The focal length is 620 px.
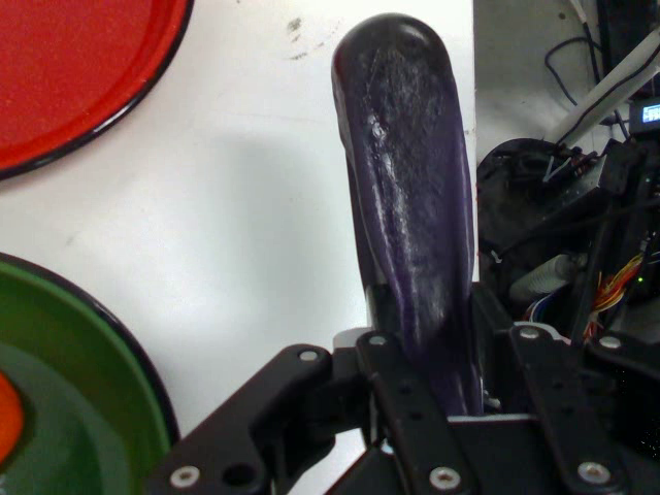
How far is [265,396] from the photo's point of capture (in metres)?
0.133

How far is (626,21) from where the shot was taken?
1061mm

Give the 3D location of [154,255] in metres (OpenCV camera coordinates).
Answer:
(-0.090, 0.004, 0.320)

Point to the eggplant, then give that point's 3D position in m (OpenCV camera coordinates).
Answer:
[413,236], at (0.025, -0.003, 0.187)

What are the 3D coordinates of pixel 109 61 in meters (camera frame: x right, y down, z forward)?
(-0.119, -0.100, 0.338)

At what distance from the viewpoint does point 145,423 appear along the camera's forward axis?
272mm

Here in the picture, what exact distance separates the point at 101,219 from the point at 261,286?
0.290 feet

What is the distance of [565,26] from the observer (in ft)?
3.552

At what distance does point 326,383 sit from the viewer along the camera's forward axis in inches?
5.73

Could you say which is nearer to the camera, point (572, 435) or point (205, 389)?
point (572, 435)

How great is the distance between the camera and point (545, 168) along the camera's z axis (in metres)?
0.794

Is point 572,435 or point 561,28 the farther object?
point 561,28

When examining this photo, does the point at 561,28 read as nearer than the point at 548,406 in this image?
No

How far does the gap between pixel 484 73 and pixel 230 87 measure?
781mm

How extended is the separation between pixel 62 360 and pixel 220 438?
7.76 inches

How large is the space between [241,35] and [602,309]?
0.451 meters

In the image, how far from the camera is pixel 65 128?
0.313m

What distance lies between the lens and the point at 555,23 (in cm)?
108.2
